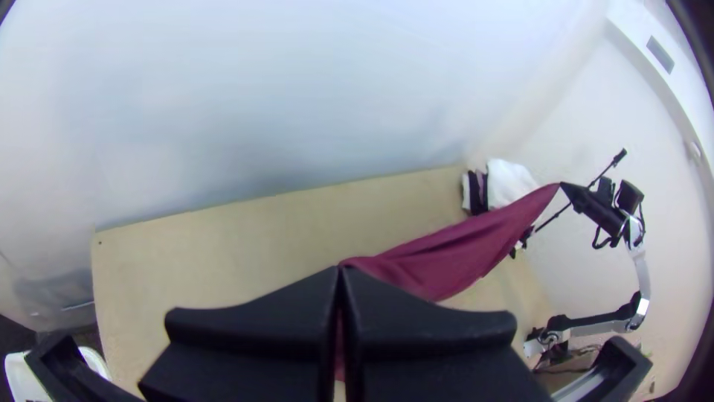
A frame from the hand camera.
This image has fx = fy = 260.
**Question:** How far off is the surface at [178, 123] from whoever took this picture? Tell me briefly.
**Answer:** 13.1 in or so.

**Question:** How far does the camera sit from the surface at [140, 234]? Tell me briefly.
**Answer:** It's roughly 15.4 in from the lens.

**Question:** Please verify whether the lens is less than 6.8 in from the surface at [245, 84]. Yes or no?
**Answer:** No

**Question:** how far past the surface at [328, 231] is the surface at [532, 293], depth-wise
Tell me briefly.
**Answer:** My estimate is 4.3 in.

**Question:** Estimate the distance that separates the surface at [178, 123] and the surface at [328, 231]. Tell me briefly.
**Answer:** Close to 14.5 in.

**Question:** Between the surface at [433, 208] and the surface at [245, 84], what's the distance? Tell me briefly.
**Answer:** The distance is about 23.5 in.

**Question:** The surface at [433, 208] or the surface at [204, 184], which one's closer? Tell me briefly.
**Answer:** Should be the surface at [204, 184].

